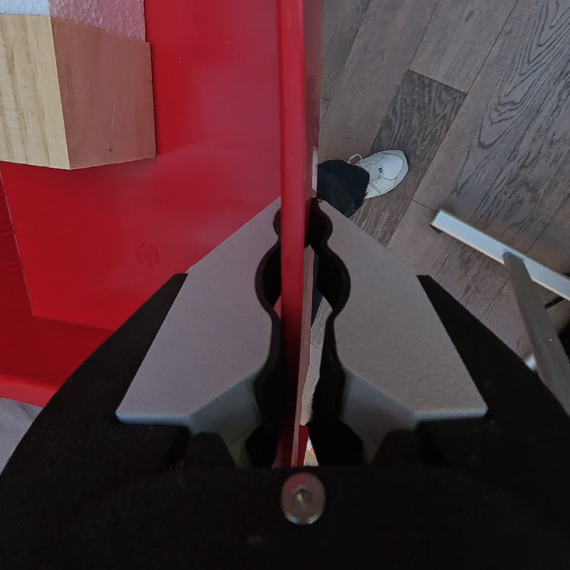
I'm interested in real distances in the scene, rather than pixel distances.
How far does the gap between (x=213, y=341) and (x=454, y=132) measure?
104.4cm

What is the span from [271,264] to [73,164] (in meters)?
0.095

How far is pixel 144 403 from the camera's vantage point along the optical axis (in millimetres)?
71

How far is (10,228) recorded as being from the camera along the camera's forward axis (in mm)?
232

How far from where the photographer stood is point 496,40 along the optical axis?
806 millimetres

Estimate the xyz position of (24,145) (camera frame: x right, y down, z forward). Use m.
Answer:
(-0.098, -0.054, 0.145)

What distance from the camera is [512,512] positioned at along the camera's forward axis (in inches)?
2.03

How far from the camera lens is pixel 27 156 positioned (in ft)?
0.480

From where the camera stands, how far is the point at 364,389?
71mm

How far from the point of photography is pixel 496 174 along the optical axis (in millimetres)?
918

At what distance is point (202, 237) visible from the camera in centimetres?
20.2

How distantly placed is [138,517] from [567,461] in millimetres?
62

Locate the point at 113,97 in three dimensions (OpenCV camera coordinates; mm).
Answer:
(-70, -79, 152)

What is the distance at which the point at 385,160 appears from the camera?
0.955 meters

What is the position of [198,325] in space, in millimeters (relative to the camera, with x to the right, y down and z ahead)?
(-18, 8, 85)

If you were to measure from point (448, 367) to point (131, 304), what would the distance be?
202 millimetres
